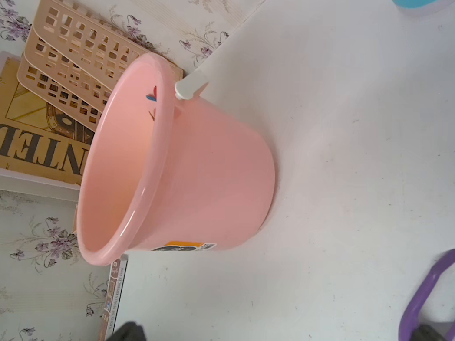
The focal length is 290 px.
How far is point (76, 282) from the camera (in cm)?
72.8
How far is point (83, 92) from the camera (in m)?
0.598
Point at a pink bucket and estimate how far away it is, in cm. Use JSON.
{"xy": [178, 180], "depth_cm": 27.4}
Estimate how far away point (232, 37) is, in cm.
57.3
